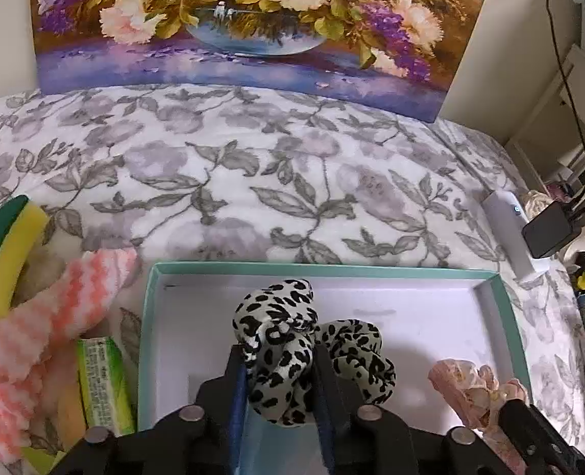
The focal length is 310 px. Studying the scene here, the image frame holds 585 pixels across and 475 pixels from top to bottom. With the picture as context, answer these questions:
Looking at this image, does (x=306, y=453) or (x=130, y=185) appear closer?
(x=306, y=453)

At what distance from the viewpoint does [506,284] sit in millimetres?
288

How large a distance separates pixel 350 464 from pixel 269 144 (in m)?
0.297

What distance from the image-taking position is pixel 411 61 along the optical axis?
0.361m

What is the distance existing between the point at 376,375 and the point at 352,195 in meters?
0.200

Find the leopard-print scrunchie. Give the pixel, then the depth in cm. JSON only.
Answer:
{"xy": [278, 347], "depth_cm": 10.7}

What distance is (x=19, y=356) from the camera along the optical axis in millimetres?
119

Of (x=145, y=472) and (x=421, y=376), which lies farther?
(x=421, y=376)

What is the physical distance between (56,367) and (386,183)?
0.331 meters

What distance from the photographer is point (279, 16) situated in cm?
31.3

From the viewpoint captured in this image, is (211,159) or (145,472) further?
(211,159)

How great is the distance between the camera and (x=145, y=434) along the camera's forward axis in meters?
0.065

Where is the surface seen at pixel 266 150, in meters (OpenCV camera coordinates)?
(-0.025, -0.088, 0.306)

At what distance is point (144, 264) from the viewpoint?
21.4 cm

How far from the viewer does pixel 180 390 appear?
16.9 centimetres

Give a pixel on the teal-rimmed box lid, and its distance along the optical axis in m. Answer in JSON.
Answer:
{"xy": [508, 317], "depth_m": 0.231}

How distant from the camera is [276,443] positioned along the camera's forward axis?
0.145 m

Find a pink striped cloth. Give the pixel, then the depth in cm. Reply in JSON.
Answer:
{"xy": [33, 332], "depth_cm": 13.2}

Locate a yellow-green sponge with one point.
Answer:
[5, 260]

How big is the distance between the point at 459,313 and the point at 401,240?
8.6 centimetres

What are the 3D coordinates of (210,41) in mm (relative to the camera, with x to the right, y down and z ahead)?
(-97, -248, 326)
